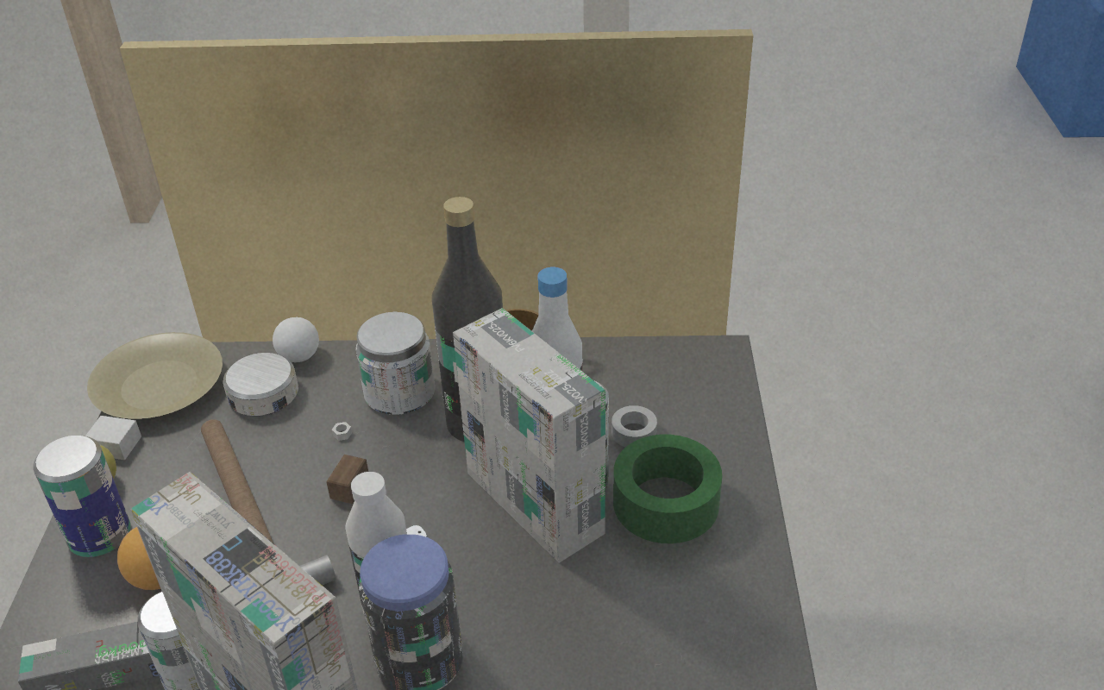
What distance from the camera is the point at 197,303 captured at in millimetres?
1740

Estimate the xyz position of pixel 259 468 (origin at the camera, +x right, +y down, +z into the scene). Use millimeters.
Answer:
(-333, 141, 1294)

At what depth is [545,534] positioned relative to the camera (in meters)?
1.17

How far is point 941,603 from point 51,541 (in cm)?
165.8

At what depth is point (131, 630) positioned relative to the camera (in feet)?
3.55

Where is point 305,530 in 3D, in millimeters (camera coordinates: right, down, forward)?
(-264, 198, 1221)

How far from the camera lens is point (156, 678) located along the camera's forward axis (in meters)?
1.08

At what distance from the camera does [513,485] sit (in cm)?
118.6

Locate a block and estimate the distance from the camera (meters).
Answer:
[116,435], 1.304 meters

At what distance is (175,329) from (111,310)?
21.1 cm

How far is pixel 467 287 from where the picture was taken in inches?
46.79

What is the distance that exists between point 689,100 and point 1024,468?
1.42m

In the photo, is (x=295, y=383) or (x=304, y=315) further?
(x=304, y=315)

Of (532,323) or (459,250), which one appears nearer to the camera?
(459,250)

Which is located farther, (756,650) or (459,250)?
(459,250)

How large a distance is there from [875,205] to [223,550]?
2.80 m

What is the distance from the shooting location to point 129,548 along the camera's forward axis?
1.13m

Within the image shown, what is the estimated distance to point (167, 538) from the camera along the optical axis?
2.737 feet
